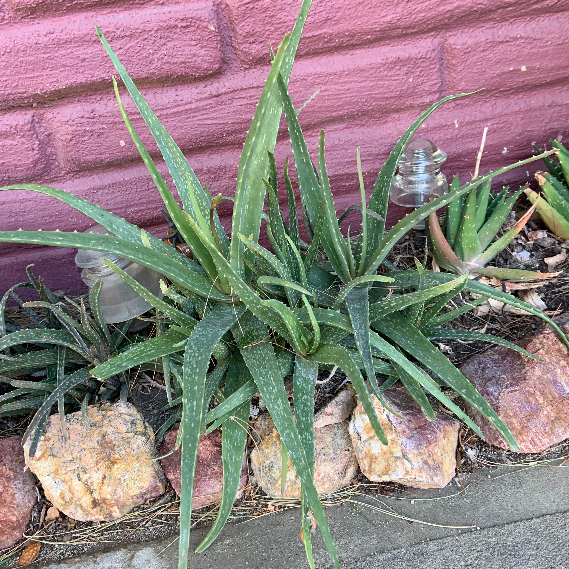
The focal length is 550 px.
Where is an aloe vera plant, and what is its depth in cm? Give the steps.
Pixel: (478, 233)
Edges: (431, 213), (557, 273)
Size in the image = sqrt((557 - 431)**2 + (273 - 213)**2) = 140 px
Physical size ~ 15.4 cm
Depth = focal length * physical size / size in the image = 550 * 15.4 / 140 = 60.5 cm
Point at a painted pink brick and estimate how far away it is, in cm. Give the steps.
Pixel: (239, 99)
Edges: (54, 139), (438, 68)
Size in the image = sqrt((438 - 54)**2 + (139 - 68)**2) = 391 px
Physical size ~ 45.2 cm
Depth = focal length * physical size / size in the image = 550 * 45.2 / 391 = 63.6 cm
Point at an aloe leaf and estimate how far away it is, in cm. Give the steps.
Pixel: (168, 155)
Edges: (97, 27), (213, 269)
Size in the image = sqrt((213 - 97)**2 + (269 - 27)**2) = 268 px
Physical size ~ 22.5 cm
Depth = focal length * physical size / size in the image = 550 * 22.5 / 268 = 46.2 cm
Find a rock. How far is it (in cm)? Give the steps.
Pixel: (98, 464)
Edges: (31, 469), (156, 456)
Size in the image = sqrt((156 - 31)**2 + (469 - 456)**2) = 126 px
Physical size ~ 11.7 cm
Depth = focal length * physical size / size in the image = 550 * 11.7 / 126 = 51.1 cm
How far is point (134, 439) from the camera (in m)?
0.513
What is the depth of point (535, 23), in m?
0.635
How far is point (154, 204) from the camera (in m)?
0.681
